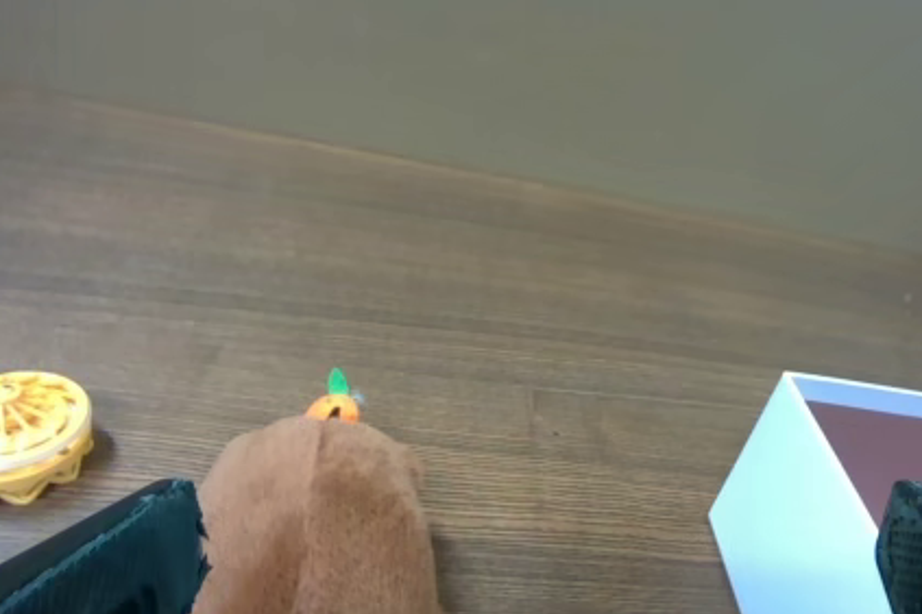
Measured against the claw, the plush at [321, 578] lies left.
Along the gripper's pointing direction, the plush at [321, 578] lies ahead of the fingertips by 2.3 inches.
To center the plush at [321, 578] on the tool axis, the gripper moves 2.3 inches left and 3.2 inches down.
